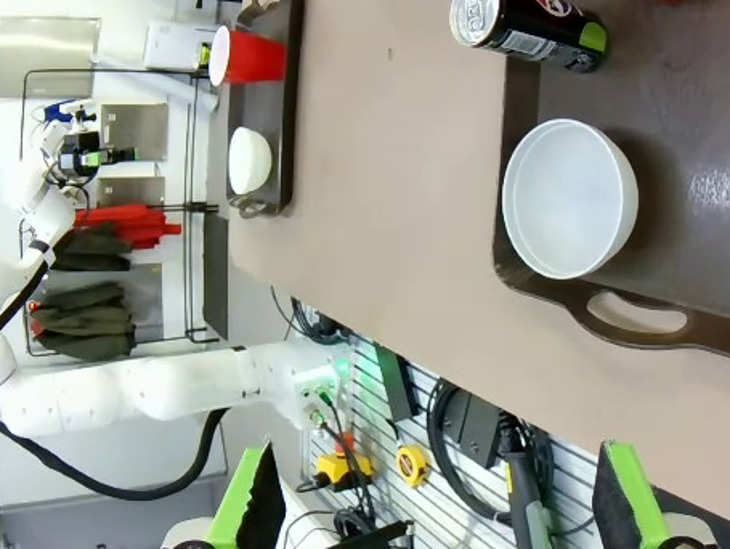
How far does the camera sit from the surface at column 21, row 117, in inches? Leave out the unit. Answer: 134.0
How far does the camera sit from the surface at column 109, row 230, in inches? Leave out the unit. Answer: 146.8
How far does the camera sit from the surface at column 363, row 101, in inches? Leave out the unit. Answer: 28.3
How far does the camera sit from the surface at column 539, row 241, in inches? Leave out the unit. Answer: 17.2
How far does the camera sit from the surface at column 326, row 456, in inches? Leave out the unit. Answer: 41.0
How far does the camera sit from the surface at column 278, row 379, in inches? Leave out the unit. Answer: 41.8
